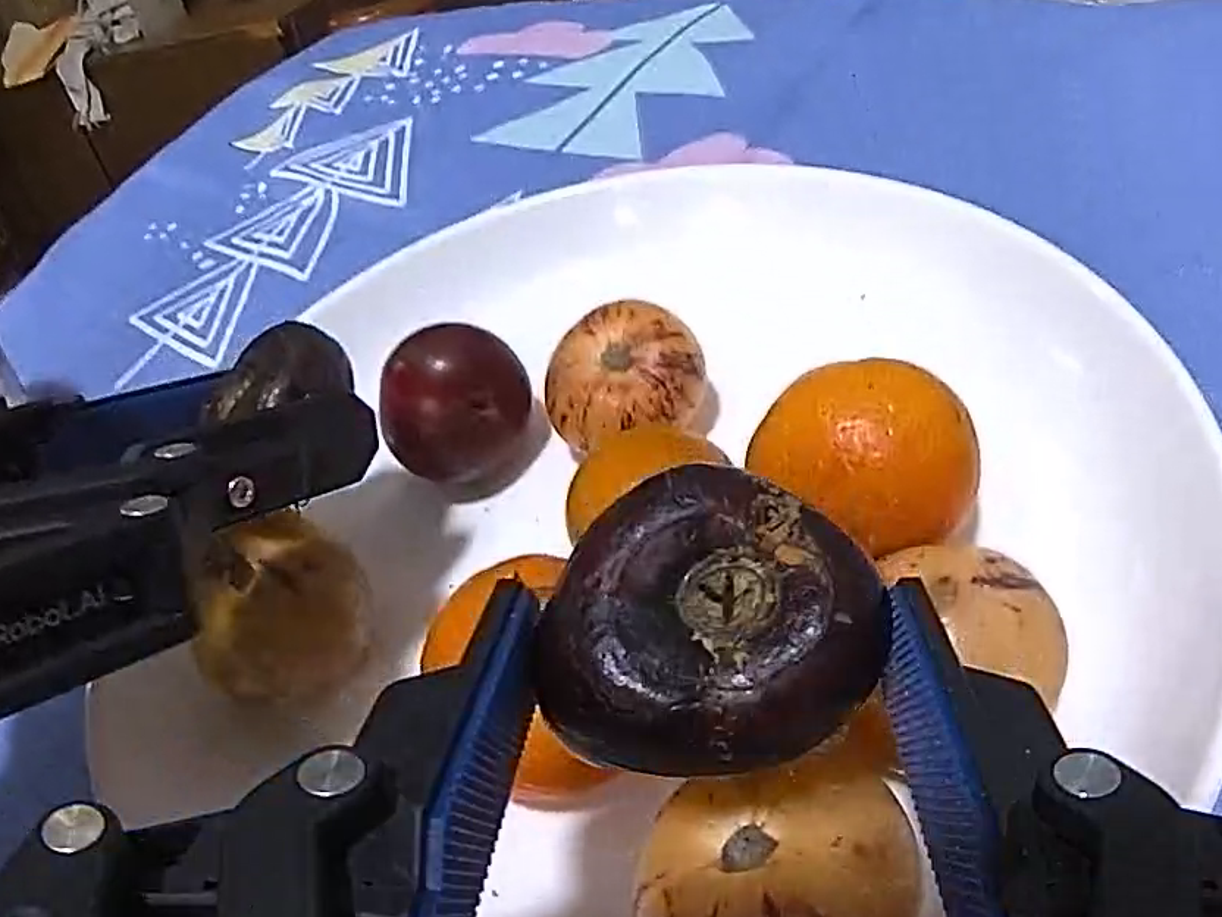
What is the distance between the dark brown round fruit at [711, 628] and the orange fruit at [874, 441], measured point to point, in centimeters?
6.5 centimeters
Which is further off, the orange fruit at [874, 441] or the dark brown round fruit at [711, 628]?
the orange fruit
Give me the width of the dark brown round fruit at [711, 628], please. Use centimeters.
4.1 centimeters
